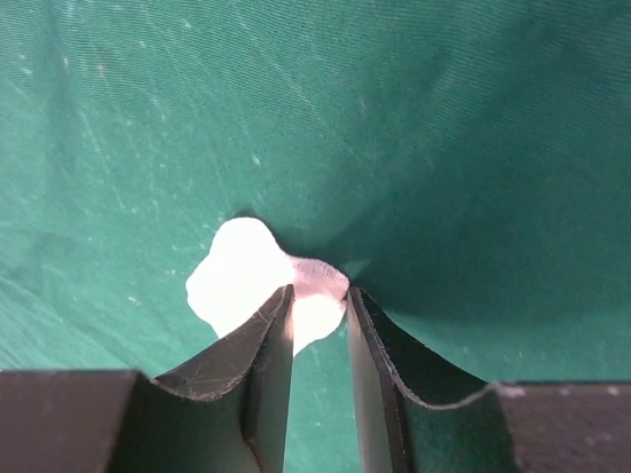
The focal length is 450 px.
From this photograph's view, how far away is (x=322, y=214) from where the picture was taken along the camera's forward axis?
13.3 centimetres

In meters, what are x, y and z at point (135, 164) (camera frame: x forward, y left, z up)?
(0.158, 0.063, 0.025)

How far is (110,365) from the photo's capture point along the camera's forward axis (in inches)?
12.10

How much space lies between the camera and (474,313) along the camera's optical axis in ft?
0.420

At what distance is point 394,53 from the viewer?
0.093 meters

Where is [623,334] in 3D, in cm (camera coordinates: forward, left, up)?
(10.9, -7.7, -2.5)

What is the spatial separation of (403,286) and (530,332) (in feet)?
0.123

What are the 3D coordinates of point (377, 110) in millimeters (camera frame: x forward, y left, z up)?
(104, -14, 29)

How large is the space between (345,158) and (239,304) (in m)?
0.085

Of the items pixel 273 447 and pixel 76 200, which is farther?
pixel 76 200

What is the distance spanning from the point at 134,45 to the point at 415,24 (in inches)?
3.12

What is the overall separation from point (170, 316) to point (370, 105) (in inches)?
6.32

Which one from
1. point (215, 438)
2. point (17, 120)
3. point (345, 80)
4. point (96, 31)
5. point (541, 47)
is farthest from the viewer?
point (17, 120)

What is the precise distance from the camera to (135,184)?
0.165 metres

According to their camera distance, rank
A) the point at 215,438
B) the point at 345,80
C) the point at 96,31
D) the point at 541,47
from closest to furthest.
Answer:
1. the point at 215,438
2. the point at 541,47
3. the point at 345,80
4. the point at 96,31

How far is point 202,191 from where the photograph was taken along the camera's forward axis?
15.3 cm

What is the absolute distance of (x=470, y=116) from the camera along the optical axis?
9.5cm

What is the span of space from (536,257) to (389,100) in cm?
5.2

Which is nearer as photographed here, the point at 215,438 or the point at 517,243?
the point at 215,438

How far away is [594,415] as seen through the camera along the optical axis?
31mm

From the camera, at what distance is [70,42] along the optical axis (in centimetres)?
13.5

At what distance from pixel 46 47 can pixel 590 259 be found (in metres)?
0.165

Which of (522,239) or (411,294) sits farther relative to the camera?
(411,294)
